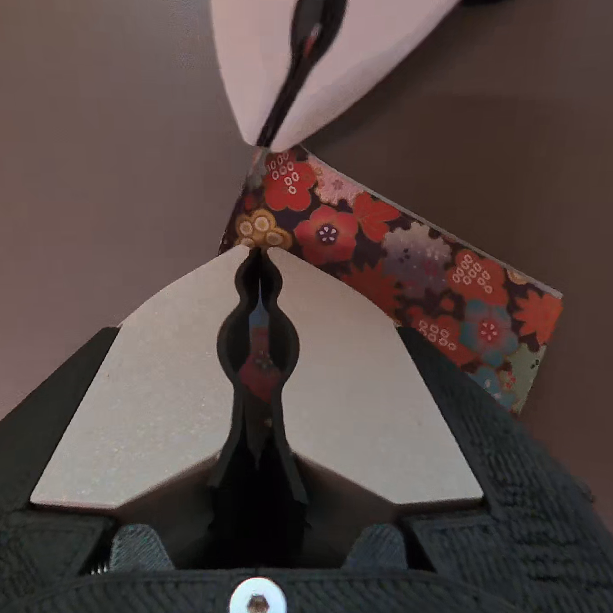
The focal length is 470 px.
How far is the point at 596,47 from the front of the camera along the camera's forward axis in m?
0.184

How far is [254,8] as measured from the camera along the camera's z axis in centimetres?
9.7

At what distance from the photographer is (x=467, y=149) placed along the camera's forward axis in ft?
0.545

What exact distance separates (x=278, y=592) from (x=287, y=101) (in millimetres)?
101

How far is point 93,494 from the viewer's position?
63 millimetres

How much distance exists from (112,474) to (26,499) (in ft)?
0.037

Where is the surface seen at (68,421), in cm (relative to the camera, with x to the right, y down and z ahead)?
(-3.9, 1.8, 7.3)

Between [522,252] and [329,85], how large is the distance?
92 mm

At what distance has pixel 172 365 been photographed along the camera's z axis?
84 mm

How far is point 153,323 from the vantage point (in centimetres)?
9.4

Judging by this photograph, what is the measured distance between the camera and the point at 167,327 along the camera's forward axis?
0.093m

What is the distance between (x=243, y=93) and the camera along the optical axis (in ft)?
0.364

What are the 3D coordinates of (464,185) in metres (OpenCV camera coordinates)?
(0.052, -0.042, 0.164)

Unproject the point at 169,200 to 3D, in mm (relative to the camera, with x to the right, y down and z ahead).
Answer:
(-44, -34, 142)

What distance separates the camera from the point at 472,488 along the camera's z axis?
2.72 inches
